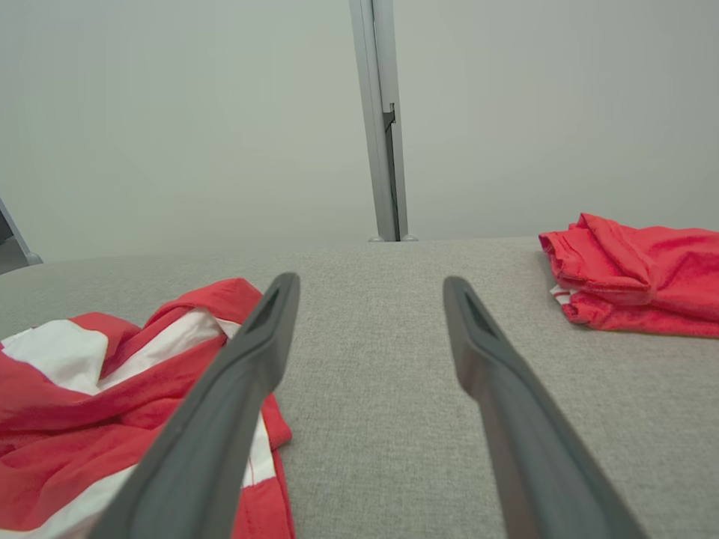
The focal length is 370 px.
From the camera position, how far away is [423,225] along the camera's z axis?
0.758m

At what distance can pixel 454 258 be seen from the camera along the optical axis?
404 millimetres

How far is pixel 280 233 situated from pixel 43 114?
1.923 feet

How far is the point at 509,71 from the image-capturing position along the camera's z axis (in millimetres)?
588

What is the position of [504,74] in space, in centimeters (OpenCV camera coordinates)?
(24.0, -32.5, 59.2)

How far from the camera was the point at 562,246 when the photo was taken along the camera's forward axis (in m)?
0.321

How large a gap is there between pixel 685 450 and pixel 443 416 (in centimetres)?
12.7

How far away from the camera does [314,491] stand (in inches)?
7.62

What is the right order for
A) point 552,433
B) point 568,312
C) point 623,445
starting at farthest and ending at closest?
point 568,312 > point 623,445 > point 552,433

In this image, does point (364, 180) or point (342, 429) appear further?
point (364, 180)

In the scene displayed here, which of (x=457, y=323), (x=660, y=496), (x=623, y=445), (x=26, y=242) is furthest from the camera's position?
(x=26, y=242)

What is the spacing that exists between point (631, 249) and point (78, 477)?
1.315 ft

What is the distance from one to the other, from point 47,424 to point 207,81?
678 mm

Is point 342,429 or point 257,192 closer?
point 342,429

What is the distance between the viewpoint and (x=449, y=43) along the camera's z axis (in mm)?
588

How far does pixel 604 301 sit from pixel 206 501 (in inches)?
11.45

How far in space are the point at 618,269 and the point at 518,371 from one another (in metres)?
0.270

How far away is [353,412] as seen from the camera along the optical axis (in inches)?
9.09

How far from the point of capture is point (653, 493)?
0.166m

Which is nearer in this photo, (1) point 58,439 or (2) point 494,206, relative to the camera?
(1) point 58,439

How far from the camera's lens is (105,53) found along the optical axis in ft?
2.344

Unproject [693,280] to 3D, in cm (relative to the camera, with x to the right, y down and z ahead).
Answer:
(25.6, 0.8, 26.4)

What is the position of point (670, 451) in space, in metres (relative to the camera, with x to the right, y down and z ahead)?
(0.163, 0.096, 0.181)
